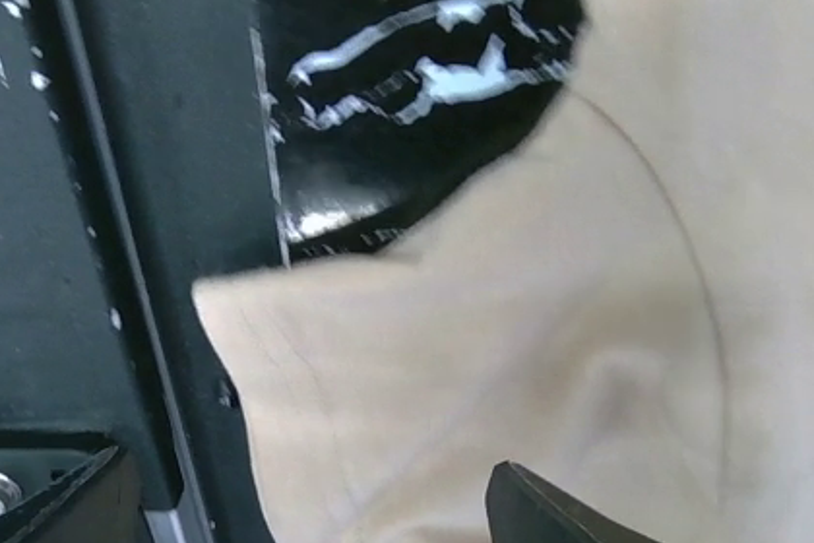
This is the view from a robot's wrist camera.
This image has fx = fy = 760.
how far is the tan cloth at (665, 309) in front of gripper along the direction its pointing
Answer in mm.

35 millimetres.

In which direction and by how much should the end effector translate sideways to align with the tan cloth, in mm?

Right 78 millimetres.

